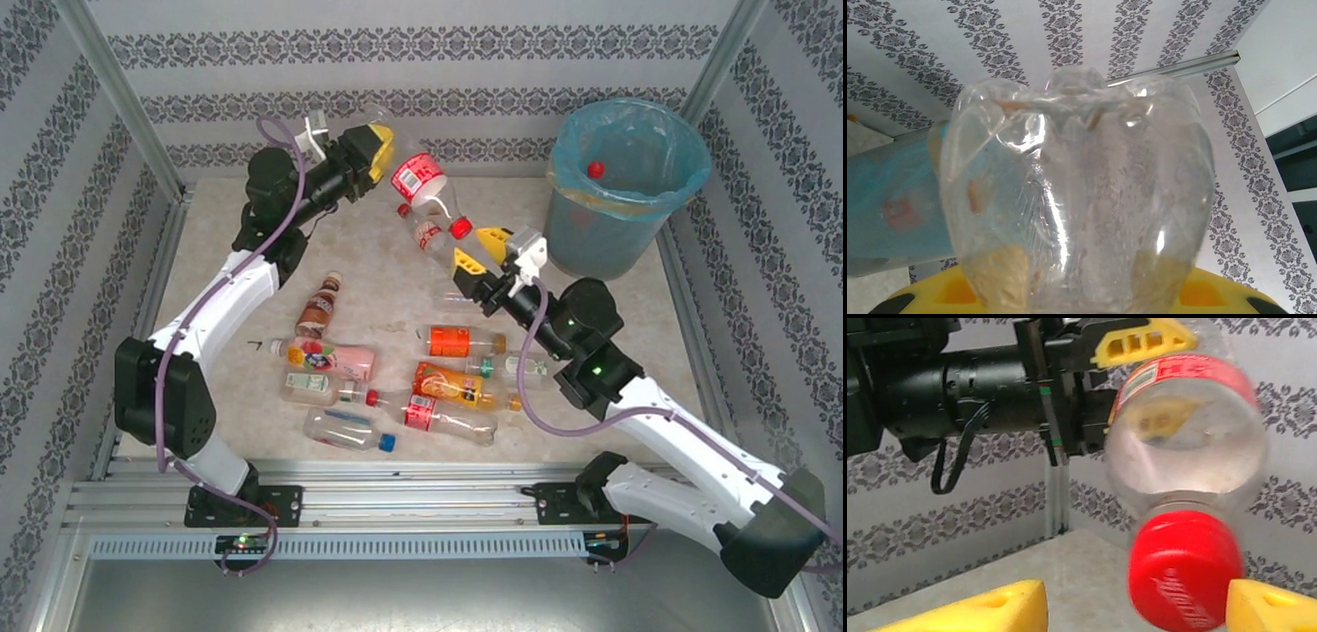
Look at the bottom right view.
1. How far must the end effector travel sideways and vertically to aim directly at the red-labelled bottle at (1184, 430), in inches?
Right: 0.7 inches, up: 0.3 inches.
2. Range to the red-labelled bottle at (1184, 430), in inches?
6.0 inches.
